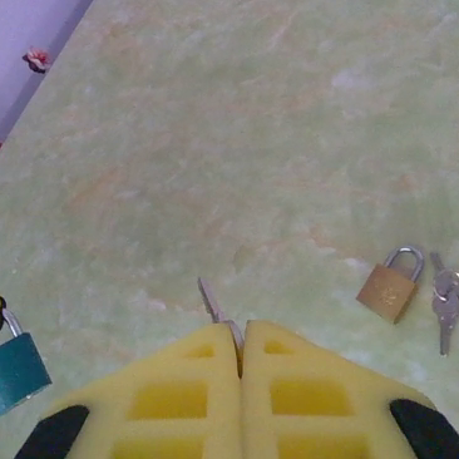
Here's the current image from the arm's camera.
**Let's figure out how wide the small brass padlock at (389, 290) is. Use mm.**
25 mm, roughly.

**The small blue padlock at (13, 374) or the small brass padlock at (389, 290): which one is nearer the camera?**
It's the small blue padlock.

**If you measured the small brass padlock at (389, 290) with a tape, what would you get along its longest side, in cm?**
4.3 cm, roughly.

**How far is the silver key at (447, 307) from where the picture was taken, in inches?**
9.9 in, roughly.

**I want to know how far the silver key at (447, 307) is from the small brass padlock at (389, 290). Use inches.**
Around 1.2 in, point to point.

